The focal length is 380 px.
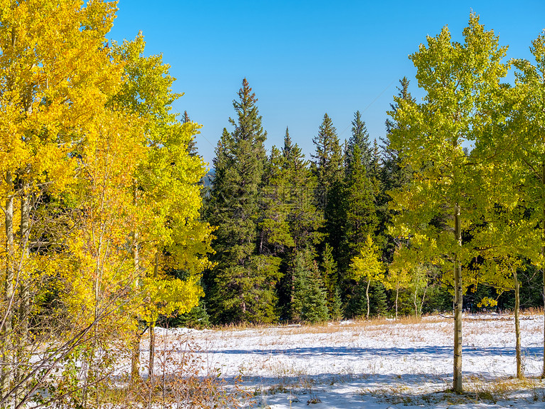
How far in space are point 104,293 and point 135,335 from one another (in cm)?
179

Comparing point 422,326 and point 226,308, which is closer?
point 422,326

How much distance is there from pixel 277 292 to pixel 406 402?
29.3 m

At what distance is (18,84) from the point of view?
756 centimetres

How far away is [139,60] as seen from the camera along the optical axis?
35.4 ft

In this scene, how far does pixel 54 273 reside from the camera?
25.6 ft

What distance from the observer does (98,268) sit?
6.94 meters

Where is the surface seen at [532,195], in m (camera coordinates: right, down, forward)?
(6.57, -0.22, 9.73)

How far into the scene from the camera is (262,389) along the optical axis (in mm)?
9803

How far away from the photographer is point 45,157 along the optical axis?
23.4ft

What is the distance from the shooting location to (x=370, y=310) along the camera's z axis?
34.4m

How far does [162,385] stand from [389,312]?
102 feet

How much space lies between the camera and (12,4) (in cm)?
757

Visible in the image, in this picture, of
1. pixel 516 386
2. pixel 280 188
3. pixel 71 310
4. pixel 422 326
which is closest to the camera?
pixel 71 310

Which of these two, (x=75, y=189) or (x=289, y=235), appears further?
(x=289, y=235)

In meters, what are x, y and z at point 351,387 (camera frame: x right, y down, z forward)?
(2.05, 4.75, 9.98)

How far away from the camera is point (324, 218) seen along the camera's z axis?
44523mm

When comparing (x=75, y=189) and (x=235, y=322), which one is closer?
(x=75, y=189)

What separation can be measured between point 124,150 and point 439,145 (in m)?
7.04

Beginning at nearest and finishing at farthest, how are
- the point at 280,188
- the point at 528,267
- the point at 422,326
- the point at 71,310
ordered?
the point at 71,310, the point at 422,326, the point at 528,267, the point at 280,188

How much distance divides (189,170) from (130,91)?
110 inches

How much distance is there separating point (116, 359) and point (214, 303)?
28.4 m

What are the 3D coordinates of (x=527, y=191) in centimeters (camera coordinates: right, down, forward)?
(649, -33, 980)
